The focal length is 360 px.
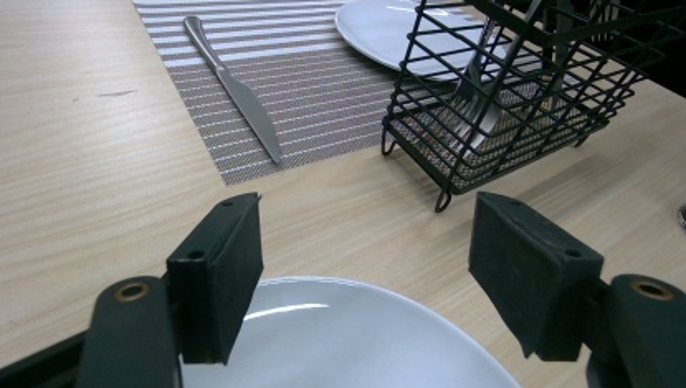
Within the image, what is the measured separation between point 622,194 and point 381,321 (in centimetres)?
26.3

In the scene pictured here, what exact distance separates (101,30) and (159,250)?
0.863 ft

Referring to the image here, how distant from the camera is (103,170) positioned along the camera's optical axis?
0.722 ft

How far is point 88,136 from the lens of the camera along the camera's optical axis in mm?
237

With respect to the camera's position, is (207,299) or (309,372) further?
(309,372)

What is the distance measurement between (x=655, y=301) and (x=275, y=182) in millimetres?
206

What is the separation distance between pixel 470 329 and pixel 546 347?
131 millimetres

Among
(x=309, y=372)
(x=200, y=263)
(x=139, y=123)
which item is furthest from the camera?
(x=139, y=123)

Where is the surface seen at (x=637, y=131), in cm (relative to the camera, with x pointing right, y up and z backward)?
(31.5, 6.7, -38.3)

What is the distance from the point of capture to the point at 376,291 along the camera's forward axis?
172 mm

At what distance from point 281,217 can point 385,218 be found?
0.222 feet

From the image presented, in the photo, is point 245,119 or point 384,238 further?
point 245,119

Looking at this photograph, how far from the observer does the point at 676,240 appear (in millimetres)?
275

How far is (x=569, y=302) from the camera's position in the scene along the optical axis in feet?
0.226

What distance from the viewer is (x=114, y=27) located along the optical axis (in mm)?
336

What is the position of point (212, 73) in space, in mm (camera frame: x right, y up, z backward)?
(-115, 106, -312)

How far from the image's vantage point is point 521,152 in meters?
0.251

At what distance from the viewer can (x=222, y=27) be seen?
1.224 feet

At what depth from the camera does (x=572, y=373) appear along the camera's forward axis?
18.6 cm

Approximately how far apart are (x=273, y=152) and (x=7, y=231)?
15.2 centimetres

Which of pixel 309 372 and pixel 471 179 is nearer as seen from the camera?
pixel 309 372

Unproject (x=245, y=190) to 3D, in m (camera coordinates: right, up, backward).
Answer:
(-0.063, 0.002, -0.230)

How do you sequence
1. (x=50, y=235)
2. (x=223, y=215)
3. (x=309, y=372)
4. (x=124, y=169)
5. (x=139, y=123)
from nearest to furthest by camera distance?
(x=223, y=215)
(x=309, y=372)
(x=50, y=235)
(x=124, y=169)
(x=139, y=123)
